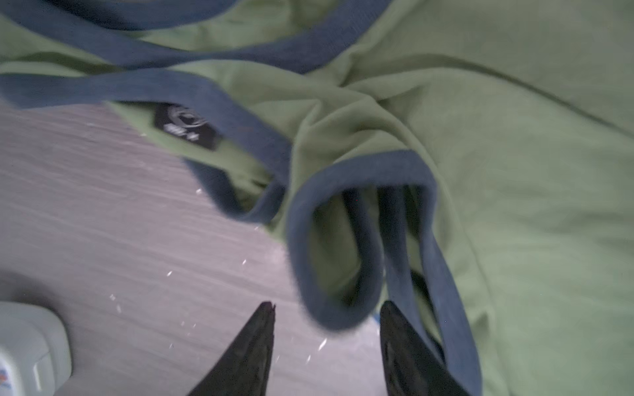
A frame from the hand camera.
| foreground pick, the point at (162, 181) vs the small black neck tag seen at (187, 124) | small black neck tag seen at (187, 124) |
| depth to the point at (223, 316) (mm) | 175 |
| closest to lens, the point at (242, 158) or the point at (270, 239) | point at (242, 158) |
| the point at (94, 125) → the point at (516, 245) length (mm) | 290 |
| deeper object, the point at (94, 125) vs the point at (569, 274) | point at (94, 125) |
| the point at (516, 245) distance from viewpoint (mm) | 122 |
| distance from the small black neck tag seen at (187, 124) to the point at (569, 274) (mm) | 221 |
